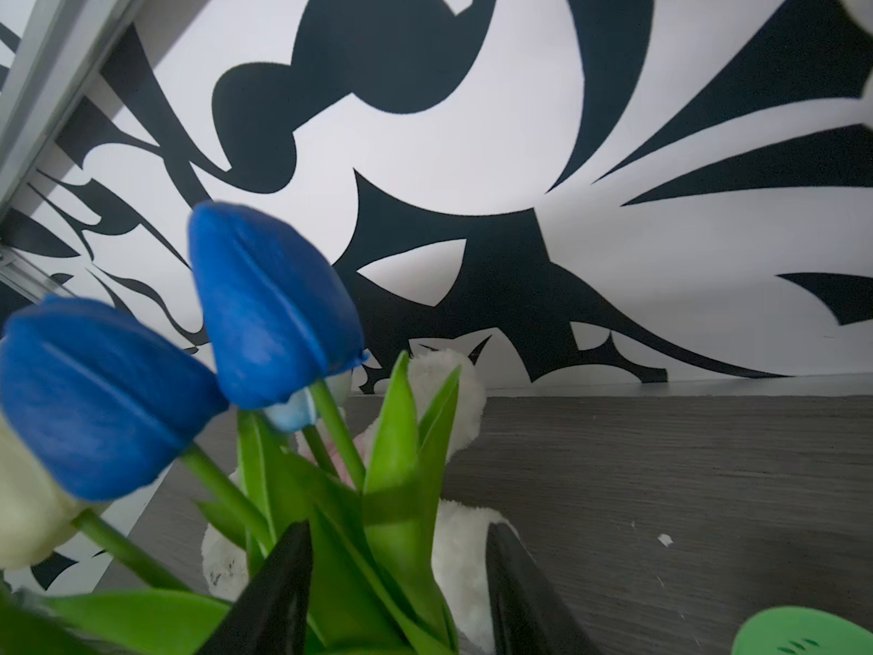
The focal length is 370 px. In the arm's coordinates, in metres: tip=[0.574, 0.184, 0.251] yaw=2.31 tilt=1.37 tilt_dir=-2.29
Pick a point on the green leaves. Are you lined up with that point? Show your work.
Green leaves: at (402, 482)
Spot straight below the gripper: below the image
Offset right in the image ~ 0.000 m
Offset up in the image ~ 0.012 m
Image right, in the arm's axes = (cos(yaw), sin(yaw)) = (cos(2.31), sin(2.31)) = (-0.674, 0.739)
Image up, in the arm's axes = (-sin(yaw), cos(yaw)) = (-0.739, -0.674)
Move = offset right * image right + offset up * image up = 0.000 * (-0.674, 0.739) + 0.012 * (-0.739, -0.674) = (-0.009, -0.008) m
Target = tip + move = (0.574, 0.184) + (-0.009, -0.008) = (0.565, 0.176) m
Length of the move = sqrt((-0.009)**2 + (-0.008)**2) = 0.012 m
Lined up (within 0.02 m)? 0.012 < 0.02, so yes
